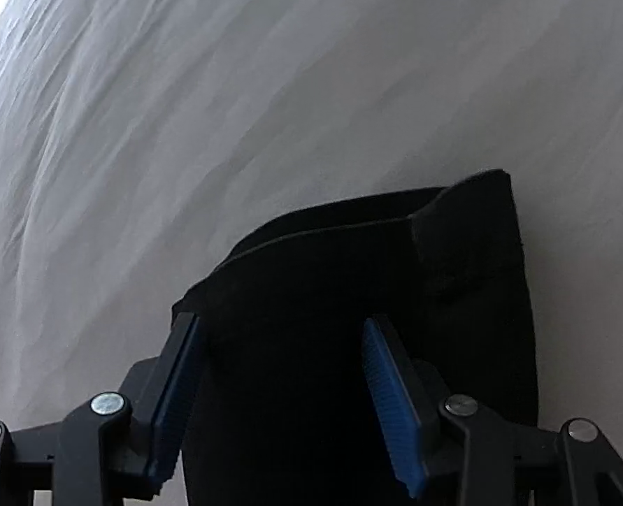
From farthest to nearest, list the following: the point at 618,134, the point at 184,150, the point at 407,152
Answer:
the point at 184,150, the point at 407,152, the point at 618,134

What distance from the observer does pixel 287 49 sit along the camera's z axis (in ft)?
0.568

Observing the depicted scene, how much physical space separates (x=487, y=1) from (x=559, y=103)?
0.048 m

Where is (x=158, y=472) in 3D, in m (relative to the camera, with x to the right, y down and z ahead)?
(-0.027, 0.041, 0.068)

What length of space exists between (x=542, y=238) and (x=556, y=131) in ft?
0.107

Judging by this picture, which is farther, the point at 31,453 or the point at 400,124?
the point at 400,124

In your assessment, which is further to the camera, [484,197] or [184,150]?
[184,150]

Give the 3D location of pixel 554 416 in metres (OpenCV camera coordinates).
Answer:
(0.066, 0.046, 0.098)

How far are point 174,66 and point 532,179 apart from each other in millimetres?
197

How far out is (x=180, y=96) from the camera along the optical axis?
210mm

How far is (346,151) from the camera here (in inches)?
5.84

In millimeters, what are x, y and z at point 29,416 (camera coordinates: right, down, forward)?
(-210, 132, 260)

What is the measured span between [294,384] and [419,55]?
0.380 ft

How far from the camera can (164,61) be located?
22.6 centimetres

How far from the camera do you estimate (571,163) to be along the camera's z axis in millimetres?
106

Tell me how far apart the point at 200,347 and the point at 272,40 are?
0.460 feet

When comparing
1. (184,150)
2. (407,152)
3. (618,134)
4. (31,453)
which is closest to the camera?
(31,453)

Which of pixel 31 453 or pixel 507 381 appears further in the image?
pixel 507 381

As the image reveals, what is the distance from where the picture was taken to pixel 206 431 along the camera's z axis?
12.4cm

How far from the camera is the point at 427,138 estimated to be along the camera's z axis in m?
0.132

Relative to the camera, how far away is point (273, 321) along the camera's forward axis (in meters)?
0.117

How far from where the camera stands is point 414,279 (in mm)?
115

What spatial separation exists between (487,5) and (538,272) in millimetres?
93
